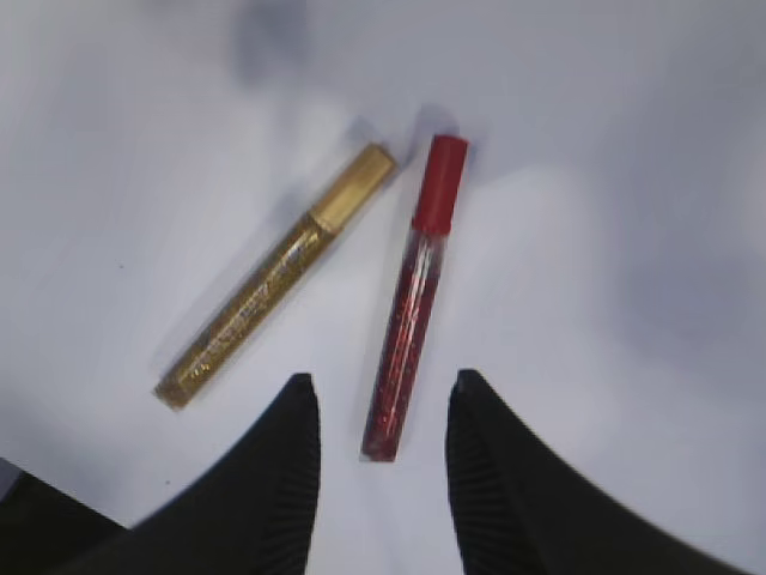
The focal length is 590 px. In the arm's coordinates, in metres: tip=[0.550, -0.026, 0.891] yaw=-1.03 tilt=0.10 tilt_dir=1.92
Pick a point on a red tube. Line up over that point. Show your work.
Red tube: at (413, 298)
Spot straight below the gripper: (401, 231)
Gap right in the picture: about 0.005 m
Gap up in the picture: about -0.019 m
Picture right, in the arm's axes = (cos(yaw), sin(yaw)) = (cos(-1.03), sin(-1.03)) = (0.515, -0.857)
Picture up, in the arm's axes = (-sin(yaw), cos(yaw)) = (0.857, 0.515)
Move = gap right * picture right + gap up * picture up = 0.005 * (0.515, -0.857) + (-0.019) * (0.857, 0.515) = (-0.014, -0.014) m
Goal = tip + move = (0.550, -0.026) + (-0.014, -0.014) = (0.536, -0.040) m
Length of the move = sqrt((-0.014)^2 + (-0.014)^2) = 0.01980 m
Already lined up (within 0.02 m)? 0.01980 < 0.02, so yes
